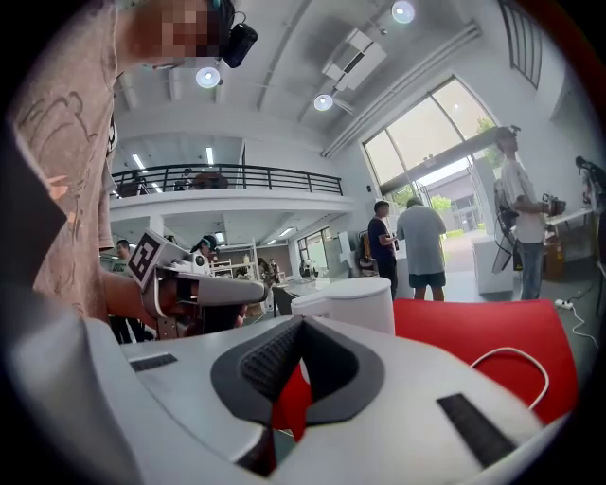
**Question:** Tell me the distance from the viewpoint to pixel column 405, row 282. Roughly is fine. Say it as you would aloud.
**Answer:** One hundred eighty-eight centimetres.

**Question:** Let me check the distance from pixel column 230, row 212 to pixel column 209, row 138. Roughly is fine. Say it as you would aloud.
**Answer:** Two hundred eighty-seven centimetres.

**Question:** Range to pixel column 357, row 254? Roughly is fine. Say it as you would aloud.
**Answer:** Three hundred fifty-one centimetres.

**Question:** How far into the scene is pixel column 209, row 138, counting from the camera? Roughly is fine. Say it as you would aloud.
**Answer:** Three hundred twenty-eight centimetres.

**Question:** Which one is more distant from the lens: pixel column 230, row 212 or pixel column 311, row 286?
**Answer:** Pixel column 230, row 212.

